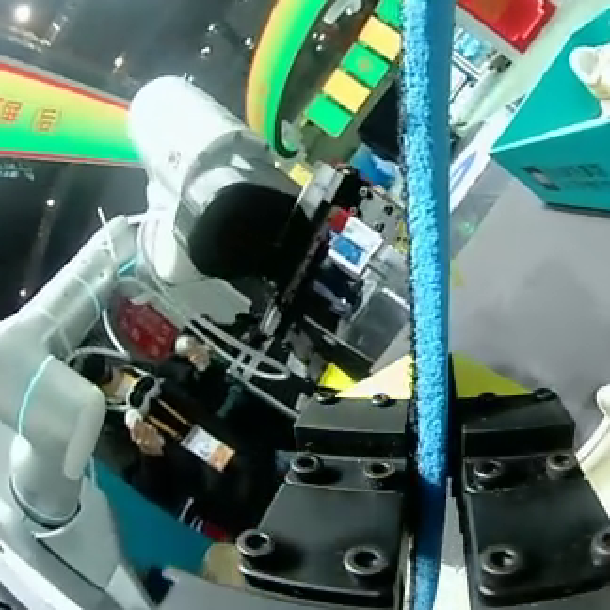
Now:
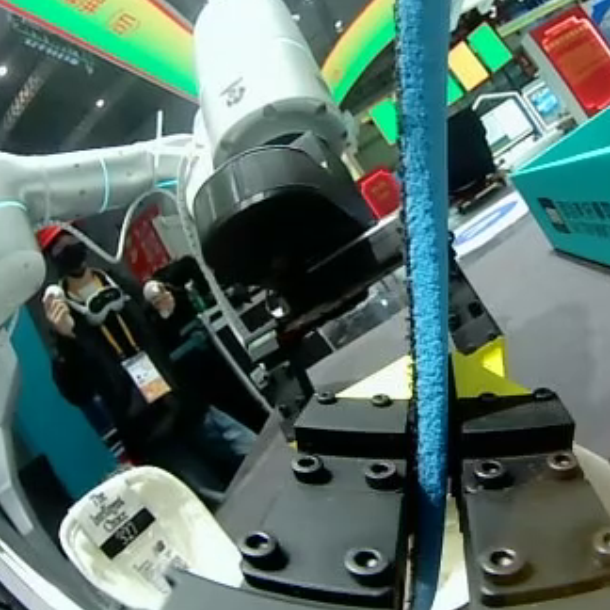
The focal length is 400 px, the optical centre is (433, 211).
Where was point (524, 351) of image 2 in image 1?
[561, 308]
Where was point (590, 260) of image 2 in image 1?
[584, 208]
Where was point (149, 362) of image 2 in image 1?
[205, 433]
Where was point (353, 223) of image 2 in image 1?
moved
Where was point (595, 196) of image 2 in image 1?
[582, 160]
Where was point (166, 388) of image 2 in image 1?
[230, 452]
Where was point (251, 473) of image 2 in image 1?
hidden
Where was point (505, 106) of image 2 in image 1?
hidden
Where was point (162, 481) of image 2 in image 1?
hidden
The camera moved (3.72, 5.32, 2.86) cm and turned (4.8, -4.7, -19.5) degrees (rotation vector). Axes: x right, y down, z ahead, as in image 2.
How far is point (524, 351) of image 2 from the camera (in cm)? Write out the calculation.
In image 1: (561, 308)
Lens distortion: too large to triangulate
Depth by eye ≈ 39.4 cm
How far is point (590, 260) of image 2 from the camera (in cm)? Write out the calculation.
In image 1: (584, 208)
Lens distortion: too large to triangulate
Depth by eye ≈ 48.9 cm
